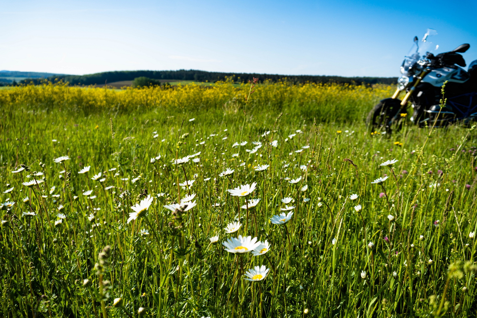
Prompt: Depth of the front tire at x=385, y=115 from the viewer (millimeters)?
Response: 3543 millimeters

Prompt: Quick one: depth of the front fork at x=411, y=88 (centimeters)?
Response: 339.6 centimeters

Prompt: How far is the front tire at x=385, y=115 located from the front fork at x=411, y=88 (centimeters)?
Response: 38.2 centimeters

